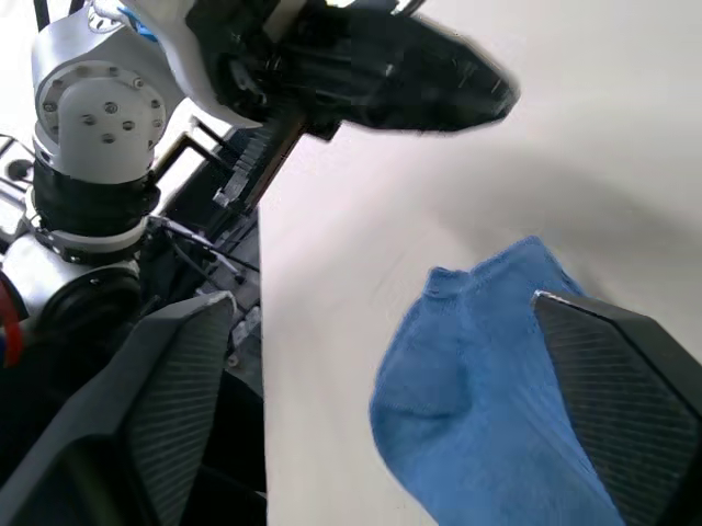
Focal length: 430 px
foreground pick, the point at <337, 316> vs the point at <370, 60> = The point at <370, 60>
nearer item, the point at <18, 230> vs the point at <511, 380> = The point at <511, 380>
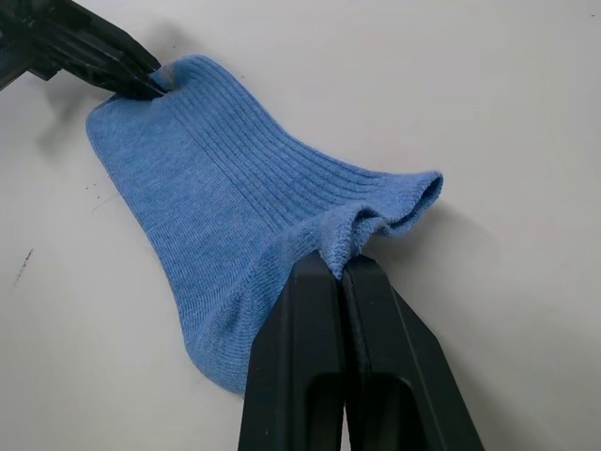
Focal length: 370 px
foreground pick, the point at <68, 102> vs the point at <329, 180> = The point at <329, 180>
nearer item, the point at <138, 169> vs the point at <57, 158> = The point at <138, 169>
